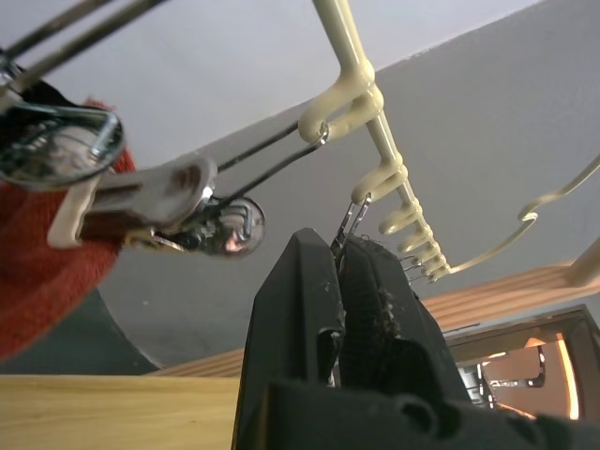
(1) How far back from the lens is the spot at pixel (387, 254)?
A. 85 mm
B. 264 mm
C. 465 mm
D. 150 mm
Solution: A
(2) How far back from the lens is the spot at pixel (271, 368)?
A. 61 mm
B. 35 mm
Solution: A
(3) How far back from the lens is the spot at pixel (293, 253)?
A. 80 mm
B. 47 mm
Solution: A
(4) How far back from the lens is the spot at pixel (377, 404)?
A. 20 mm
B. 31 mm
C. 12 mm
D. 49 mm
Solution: D
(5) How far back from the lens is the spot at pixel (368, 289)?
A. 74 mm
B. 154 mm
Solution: A
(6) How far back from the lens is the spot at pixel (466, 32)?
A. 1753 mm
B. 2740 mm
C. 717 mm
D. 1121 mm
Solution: C
